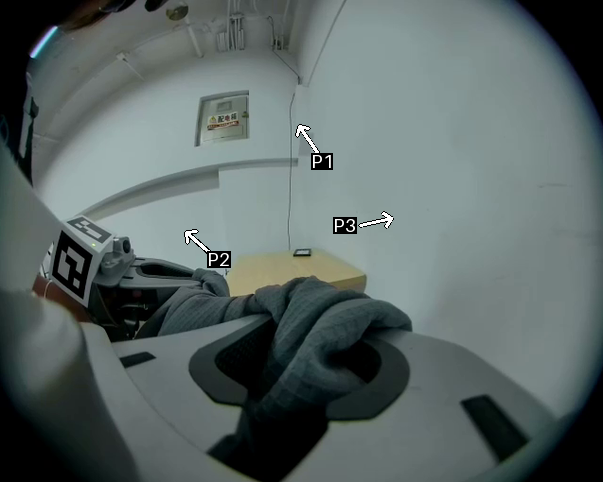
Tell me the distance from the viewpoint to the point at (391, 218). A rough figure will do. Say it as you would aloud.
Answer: Forty-two centimetres.
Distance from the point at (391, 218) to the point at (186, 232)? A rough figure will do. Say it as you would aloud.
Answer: One hundred fifty-one centimetres.
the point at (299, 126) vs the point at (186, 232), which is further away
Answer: The point at (186, 232).
